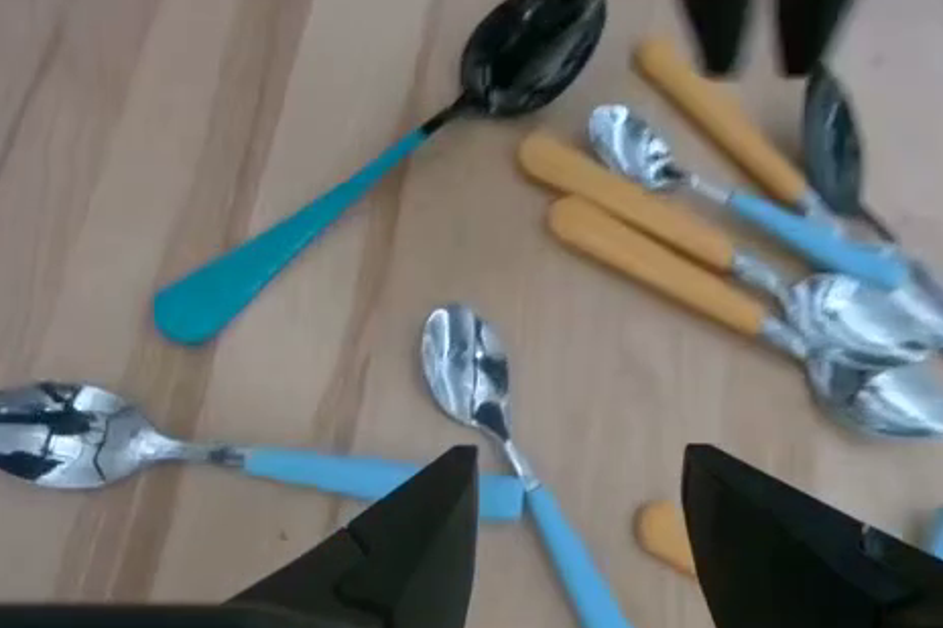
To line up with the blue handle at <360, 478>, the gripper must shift left.
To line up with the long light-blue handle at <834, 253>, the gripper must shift right.
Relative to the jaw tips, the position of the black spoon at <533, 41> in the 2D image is higher.
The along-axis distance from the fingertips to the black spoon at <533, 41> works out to 17.7 centimetres.
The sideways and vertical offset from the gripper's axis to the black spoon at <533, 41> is 0.4 centimetres to the left and 8.1 centimetres up.
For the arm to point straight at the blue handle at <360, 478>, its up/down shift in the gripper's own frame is 5.1 centimetres down.
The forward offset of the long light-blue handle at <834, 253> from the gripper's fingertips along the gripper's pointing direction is 18.8 centimetres.
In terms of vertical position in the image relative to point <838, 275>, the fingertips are further down.
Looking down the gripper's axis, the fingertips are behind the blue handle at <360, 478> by 8.1 centimetres.
